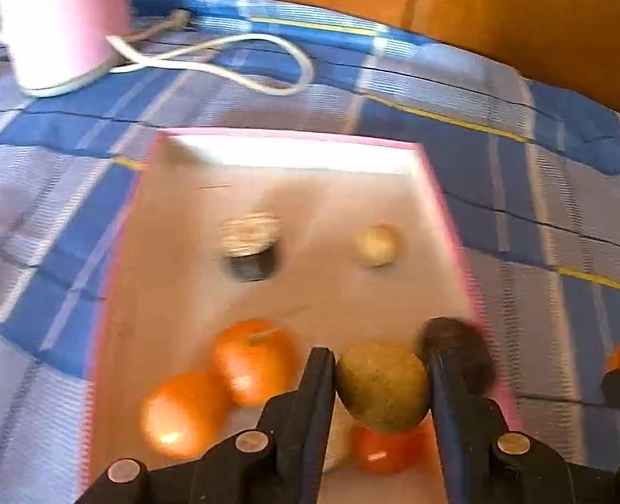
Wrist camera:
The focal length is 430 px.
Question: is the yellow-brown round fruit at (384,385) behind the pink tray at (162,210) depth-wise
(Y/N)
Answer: N

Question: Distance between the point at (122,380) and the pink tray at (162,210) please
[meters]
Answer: 0.114 m

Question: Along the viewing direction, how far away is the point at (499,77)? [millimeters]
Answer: 413 mm

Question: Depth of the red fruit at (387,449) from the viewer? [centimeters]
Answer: 16.2 cm

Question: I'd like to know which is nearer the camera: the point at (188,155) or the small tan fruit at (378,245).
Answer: the small tan fruit at (378,245)

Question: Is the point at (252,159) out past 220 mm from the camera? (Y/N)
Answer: Y

